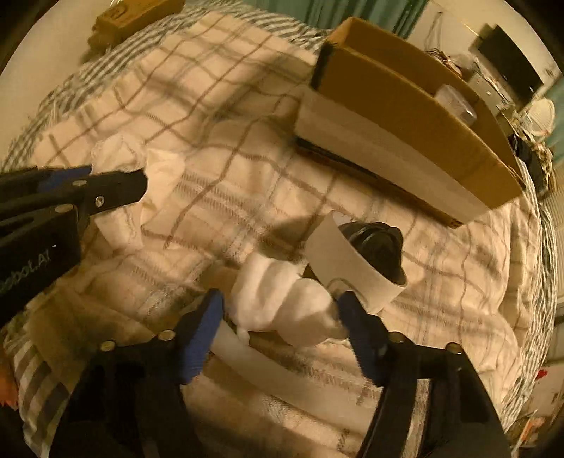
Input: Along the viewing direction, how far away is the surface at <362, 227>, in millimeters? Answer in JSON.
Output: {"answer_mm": 136}
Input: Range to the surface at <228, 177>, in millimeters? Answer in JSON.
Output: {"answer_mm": 169}
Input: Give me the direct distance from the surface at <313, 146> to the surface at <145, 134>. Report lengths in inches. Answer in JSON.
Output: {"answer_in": 6.6}
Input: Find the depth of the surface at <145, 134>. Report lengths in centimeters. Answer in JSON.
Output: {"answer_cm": 17.2}
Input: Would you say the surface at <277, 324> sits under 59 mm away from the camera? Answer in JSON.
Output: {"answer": false}
